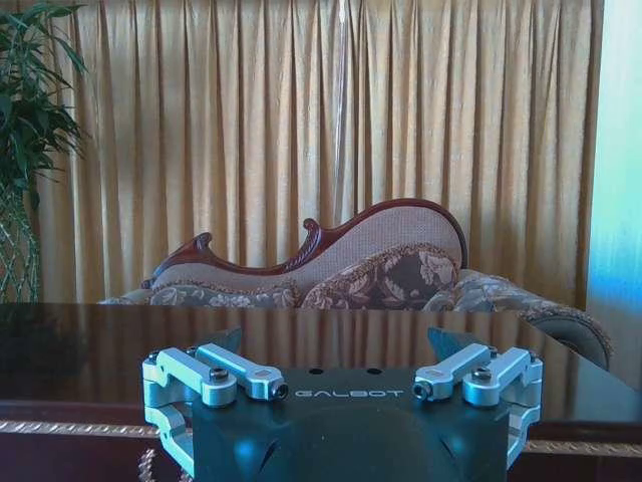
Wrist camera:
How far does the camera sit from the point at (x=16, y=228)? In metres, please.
1.970 m.
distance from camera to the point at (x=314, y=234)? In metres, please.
2.063 m.
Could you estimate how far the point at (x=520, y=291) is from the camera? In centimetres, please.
142.7 cm.
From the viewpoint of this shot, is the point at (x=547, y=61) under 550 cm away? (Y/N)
Y.
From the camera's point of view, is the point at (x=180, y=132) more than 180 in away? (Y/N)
N.
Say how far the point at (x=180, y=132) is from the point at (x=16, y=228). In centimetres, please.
107.7 cm.
